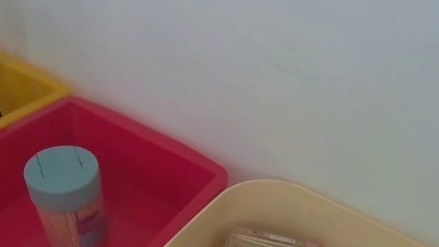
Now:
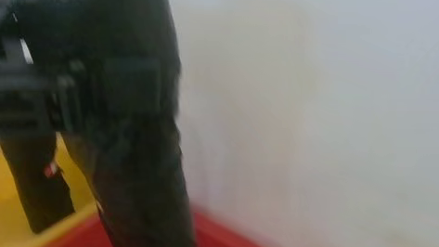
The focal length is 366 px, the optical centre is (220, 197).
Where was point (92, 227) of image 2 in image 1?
[19, 129]
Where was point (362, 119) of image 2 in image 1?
[286, 7]
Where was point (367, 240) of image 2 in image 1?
[291, 137]
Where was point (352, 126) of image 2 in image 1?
[276, 16]
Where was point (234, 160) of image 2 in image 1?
[166, 60]
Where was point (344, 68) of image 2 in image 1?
out of view
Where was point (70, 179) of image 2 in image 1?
out of view
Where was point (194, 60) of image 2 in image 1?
out of view
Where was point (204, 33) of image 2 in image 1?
out of view
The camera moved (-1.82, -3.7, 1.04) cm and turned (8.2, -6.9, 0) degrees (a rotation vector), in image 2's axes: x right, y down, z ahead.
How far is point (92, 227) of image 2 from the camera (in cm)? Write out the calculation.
Same point in image 1: (19, 129)
Lens distortion: small
Corrected for the turn = (19, 129) rotated by (-8.2, 6.9, 0) degrees = (76, 184)
Shift in y = 184 - 227 = -43 px
Pixels from centre = 184 - 197 = -13 px
Depth = (focal length * move down - pixels from centre * move ahead) / shift = (366 * (-3.7) - (-13) * 1.04) / (-43) = (-1354.2 - (-13.52)) / (-43) = -1340.68 / (-43) = 31.2 cm
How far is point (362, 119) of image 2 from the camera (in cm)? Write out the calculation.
Same point in image 1: (286, 7)
Lens distortion: small
Corrected for the turn = (286, 7) rotated by (-8.2, 6.9, 0) degrees = (327, 65)
Shift in y = 65 - 119 = -54 px
Pixels from centre = 65 - 197 = -132 px
Depth = (focal length * move down - pixels from centre * move ahead) / shift = (366 * (-3.7) - (-132) * 1.04) / (-54) = (-1354.2 - (-137.28)) / (-54) = -1216.92 / (-54) = 22.5 cm
